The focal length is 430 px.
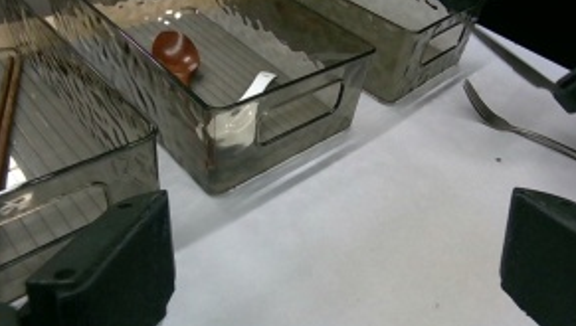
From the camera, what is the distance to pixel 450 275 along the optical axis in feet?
0.910

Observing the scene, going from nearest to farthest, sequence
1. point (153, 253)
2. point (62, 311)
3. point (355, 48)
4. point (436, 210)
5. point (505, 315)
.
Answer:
1. point (62, 311)
2. point (153, 253)
3. point (505, 315)
4. point (436, 210)
5. point (355, 48)

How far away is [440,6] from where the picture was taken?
0.482 meters

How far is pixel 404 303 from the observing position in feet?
0.848

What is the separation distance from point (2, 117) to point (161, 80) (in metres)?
0.139

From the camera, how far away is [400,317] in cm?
25.1

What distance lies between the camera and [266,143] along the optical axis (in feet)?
0.991

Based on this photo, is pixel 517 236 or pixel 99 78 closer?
pixel 517 236

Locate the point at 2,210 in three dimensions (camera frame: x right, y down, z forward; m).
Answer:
(-0.124, 0.021, 0.191)

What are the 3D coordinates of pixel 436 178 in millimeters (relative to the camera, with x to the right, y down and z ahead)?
(122, 13, 346)

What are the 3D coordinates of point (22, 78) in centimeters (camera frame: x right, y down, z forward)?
(-22.1, -7.1, 37.0)

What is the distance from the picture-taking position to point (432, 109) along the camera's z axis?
1.371 feet

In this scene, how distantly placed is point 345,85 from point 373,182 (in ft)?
0.254

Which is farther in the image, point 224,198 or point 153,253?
point 224,198

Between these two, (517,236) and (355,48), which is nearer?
(517,236)

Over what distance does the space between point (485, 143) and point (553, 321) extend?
33.9cm

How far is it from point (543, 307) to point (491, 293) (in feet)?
0.700

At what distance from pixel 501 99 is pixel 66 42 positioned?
0.405 meters

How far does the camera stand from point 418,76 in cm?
42.3

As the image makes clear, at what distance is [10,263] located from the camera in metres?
0.213

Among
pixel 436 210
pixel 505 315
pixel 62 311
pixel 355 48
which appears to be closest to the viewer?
pixel 62 311

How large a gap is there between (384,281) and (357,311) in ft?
0.097

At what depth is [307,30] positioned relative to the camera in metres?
0.377
